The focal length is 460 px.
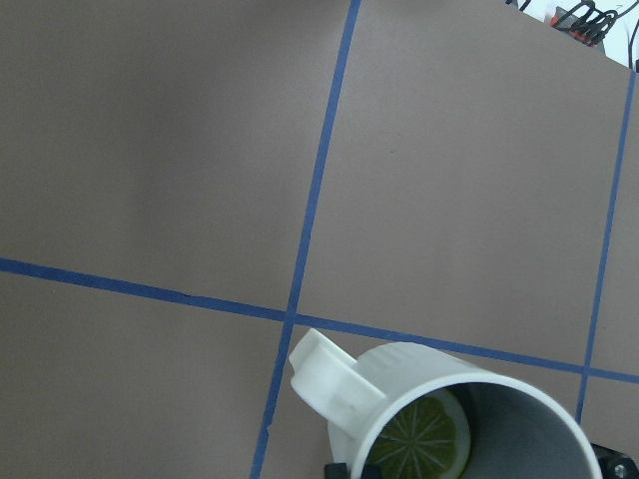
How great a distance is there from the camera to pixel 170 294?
15.78 inches

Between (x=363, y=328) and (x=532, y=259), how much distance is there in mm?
230

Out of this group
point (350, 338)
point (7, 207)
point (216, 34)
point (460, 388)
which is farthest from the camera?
point (350, 338)

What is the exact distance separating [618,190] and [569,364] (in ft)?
0.769

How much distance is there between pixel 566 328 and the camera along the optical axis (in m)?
0.563

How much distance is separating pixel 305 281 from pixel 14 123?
0.898 ft

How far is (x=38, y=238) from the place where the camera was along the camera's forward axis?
1.203ft

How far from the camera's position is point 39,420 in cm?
36.4

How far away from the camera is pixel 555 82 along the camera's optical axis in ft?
1.846

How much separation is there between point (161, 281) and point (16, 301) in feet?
0.354

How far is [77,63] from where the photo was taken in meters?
0.379

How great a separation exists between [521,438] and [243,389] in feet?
0.916

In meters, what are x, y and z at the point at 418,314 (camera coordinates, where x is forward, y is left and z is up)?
(0.489, -0.104, -0.077)

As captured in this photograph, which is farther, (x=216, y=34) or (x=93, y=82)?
(x=216, y=34)

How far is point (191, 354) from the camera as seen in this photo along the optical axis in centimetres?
40.6

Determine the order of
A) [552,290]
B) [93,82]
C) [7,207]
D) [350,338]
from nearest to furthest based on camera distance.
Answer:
1. [7,207]
2. [93,82]
3. [350,338]
4. [552,290]

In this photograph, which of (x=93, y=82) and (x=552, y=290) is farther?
(x=552, y=290)

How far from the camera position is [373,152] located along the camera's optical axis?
474 mm

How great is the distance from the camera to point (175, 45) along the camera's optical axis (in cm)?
40.6

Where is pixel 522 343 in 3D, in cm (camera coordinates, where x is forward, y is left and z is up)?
(53.8, -23.5, -11.8)

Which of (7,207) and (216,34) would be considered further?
(216,34)

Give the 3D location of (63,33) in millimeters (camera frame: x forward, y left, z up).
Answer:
(376, 209, 170)

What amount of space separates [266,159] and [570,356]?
17.20 inches
